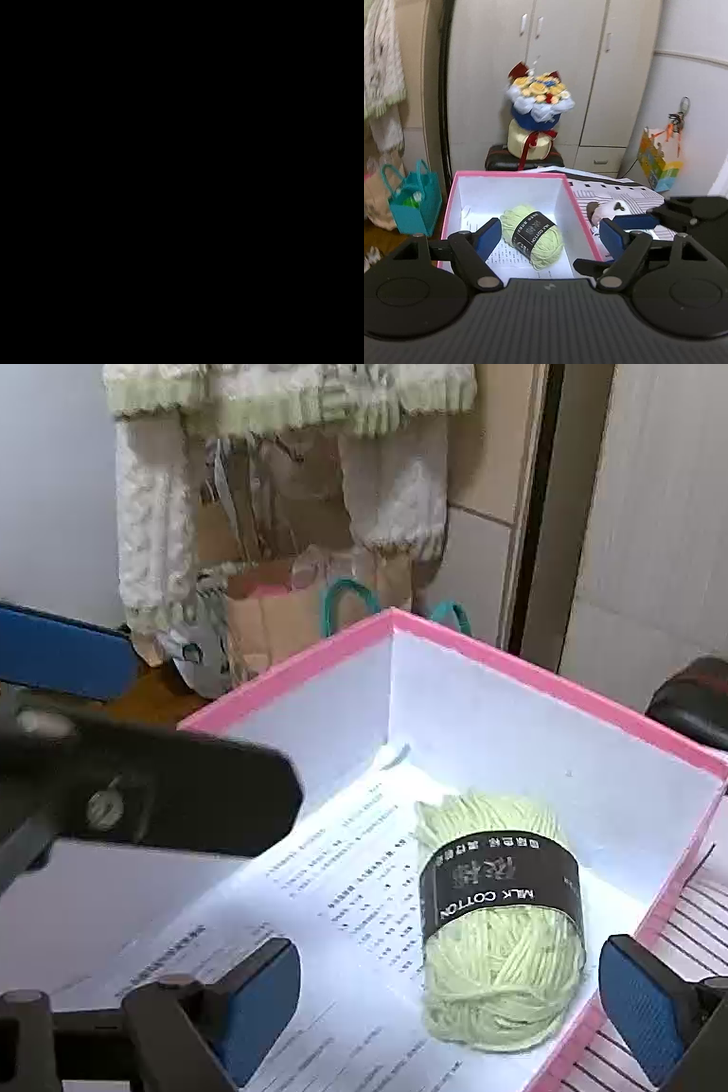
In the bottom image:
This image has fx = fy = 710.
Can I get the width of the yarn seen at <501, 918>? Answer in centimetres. Around 6.9 centimetres across.
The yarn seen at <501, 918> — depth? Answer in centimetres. The yarn seen at <501, 918> sits about 28.0 centimetres away.
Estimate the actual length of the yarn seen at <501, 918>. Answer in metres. Roughly 0.119 metres.
